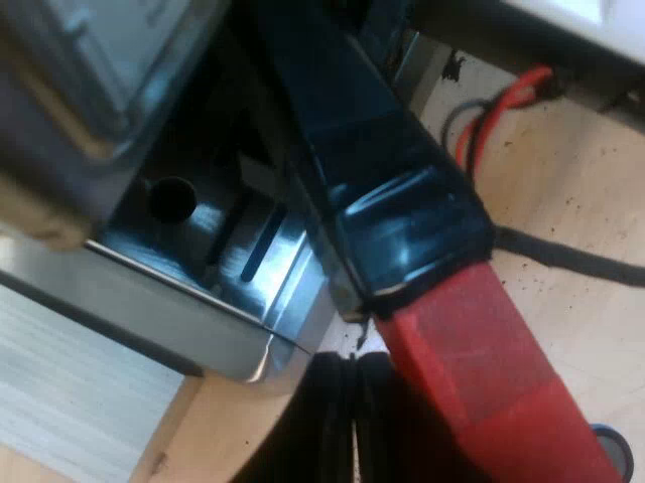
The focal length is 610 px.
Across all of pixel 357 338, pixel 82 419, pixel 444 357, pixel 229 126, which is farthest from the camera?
pixel 357 338

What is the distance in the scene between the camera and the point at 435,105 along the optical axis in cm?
32.0

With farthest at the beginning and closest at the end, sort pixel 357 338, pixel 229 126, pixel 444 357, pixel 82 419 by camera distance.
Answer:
pixel 357 338 → pixel 229 126 → pixel 82 419 → pixel 444 357

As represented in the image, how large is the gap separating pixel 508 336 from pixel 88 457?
184 millimetres

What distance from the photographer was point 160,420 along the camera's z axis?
227mm

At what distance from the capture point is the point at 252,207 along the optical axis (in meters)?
0.241

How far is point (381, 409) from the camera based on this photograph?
0.092m

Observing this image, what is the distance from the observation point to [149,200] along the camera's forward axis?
23.9cm

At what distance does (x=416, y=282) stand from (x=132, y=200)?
0.177 meters

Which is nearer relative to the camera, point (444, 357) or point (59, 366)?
point (444, 357)

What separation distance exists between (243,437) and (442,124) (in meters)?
0.184

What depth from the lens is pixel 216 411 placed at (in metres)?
0.277

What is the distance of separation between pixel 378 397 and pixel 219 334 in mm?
143

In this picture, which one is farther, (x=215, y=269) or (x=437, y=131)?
(x=437, y=131)

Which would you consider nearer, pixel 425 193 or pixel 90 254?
pixel 425 193

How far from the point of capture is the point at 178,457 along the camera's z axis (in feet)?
0.893

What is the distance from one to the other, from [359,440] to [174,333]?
0.141 metres

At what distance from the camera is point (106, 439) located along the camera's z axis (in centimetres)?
22.3

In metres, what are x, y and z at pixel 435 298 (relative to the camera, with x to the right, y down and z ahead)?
(0.015, 0.006, 0.089)

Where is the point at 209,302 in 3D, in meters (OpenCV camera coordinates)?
(-0.046, 0.017, 0.231)

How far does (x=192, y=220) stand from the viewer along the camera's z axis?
0.238 m

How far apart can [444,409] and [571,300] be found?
24.1cm

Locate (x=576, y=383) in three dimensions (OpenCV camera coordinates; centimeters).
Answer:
(11.8, 6.1, 29.4)
